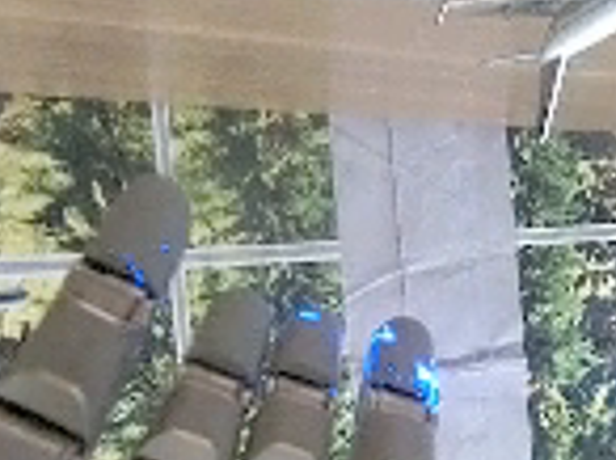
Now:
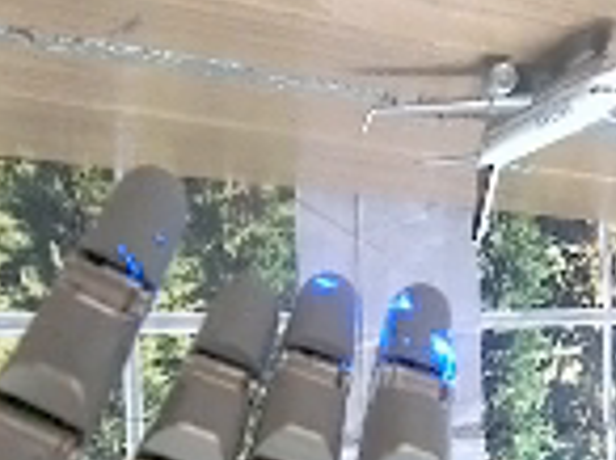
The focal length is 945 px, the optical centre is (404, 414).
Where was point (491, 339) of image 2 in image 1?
[527, 257]
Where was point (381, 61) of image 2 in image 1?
out of view
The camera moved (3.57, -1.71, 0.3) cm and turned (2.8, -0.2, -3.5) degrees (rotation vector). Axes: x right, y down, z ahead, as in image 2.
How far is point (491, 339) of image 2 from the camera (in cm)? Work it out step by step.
Match in image 1: (527, 257)
Lens distortion: small, but non-square pixels can throw off triangulation
Depth ≈ 72.3 cm
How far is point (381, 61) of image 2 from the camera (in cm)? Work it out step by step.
Match in image 1: out of view, so can't triangulate
Depth ≈ 33.1 cm
